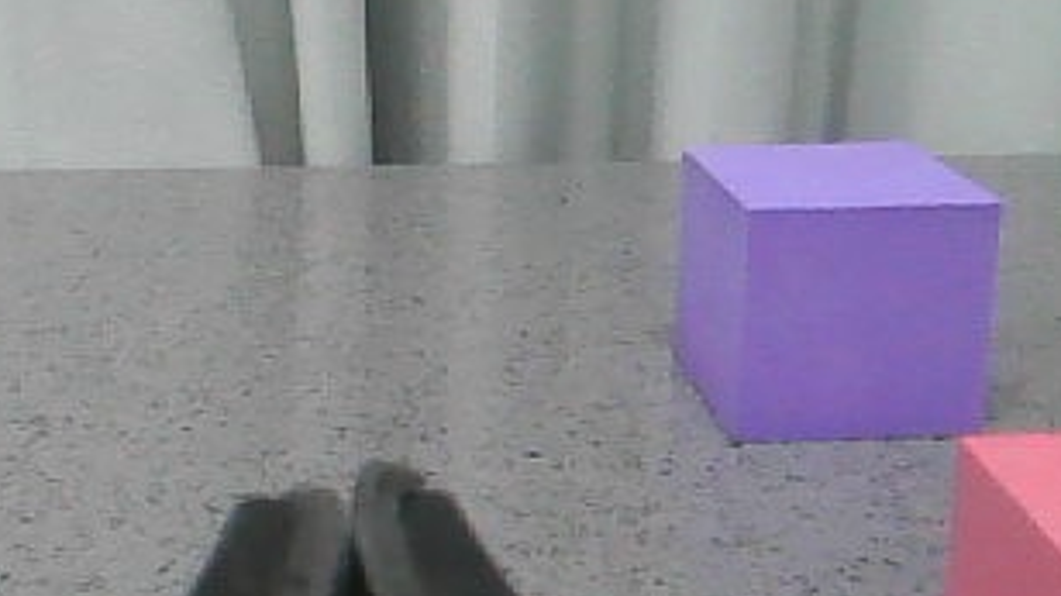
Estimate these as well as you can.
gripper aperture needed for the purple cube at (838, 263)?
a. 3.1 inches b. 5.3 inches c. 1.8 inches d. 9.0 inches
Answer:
a.
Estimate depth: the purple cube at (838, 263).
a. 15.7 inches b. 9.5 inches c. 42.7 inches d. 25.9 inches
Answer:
a.
